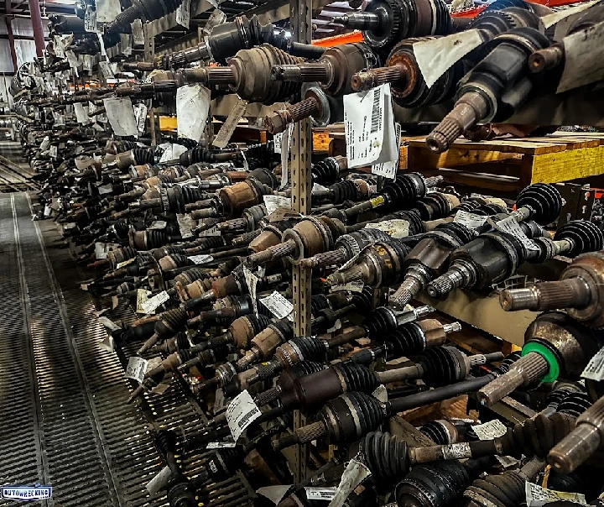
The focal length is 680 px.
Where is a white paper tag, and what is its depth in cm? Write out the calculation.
Location: (369, 127)
Opposite edges: (369, 164), (371, 89)
Span in pixels = sqrt((371 - 369)^2 + (164 - 89)^2) = 75 px
Physical span: about 13.0 cm
Distance = focal length * physical span / span in pixels = 680 * 13.0 / 75 = 117.9 cm
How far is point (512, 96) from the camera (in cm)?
98.8
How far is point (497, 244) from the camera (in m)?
1.13
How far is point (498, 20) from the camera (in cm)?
105.8
